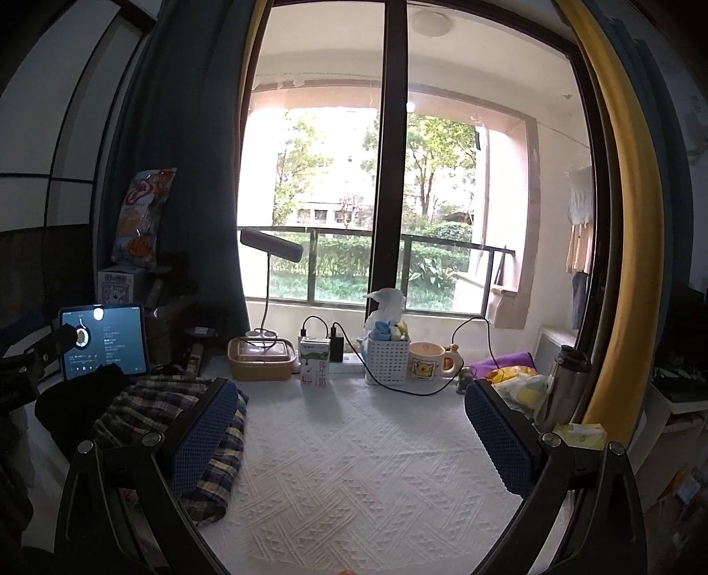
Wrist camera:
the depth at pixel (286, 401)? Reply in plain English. It's about 0.54m away.
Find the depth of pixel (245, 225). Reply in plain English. The camera is 2.13m from pixel (245, 225).
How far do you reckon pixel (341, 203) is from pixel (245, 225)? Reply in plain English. My estimate is 0.84m.
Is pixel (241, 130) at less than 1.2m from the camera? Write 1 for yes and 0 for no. 1
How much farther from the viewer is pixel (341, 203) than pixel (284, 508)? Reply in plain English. Around 1.72m deeper.
